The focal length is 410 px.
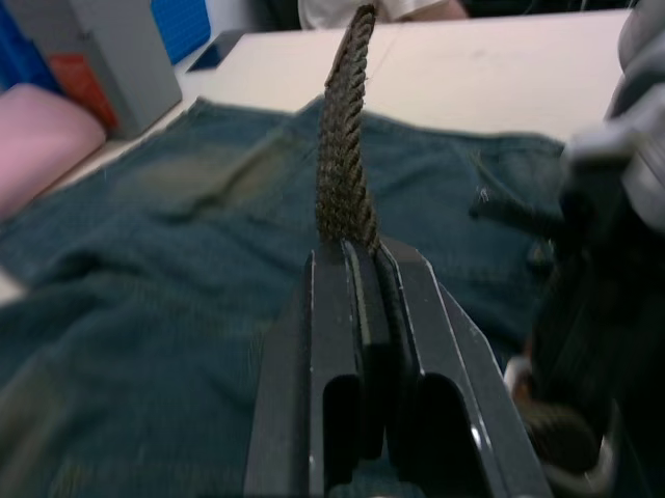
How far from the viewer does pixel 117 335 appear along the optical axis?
24.7cm

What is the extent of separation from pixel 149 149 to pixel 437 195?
33.5cm

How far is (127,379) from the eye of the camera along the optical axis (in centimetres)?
23.2

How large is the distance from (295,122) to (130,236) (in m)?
0.218

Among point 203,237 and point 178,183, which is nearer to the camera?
point 203,237

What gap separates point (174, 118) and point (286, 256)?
0.318 m

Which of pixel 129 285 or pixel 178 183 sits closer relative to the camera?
pixel 129 285

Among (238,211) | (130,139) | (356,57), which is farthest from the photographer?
(130,139)

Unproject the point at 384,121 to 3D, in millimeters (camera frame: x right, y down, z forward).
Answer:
(56, -126, 422)

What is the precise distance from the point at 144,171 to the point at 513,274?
372 millimetres

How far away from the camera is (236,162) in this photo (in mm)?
414

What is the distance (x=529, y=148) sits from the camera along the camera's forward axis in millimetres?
338

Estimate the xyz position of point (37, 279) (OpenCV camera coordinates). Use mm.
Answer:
(-222, 26, 315)

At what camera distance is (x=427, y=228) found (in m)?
0.288

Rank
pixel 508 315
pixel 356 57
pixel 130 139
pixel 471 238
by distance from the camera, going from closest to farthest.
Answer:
pixel 356 57 → pixel 508 315 → pixel 471 238 → pixel 130 139

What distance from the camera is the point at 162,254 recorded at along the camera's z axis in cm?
30.1

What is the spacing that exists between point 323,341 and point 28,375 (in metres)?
0.249

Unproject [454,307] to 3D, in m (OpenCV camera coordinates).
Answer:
(0.020, 0.010, 0.067)

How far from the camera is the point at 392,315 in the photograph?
67 mm

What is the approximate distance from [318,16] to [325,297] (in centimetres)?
104.4

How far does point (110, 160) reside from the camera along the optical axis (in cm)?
45.7

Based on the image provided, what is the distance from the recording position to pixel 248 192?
365mm

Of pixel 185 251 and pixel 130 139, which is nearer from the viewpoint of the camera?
pixel 185 251
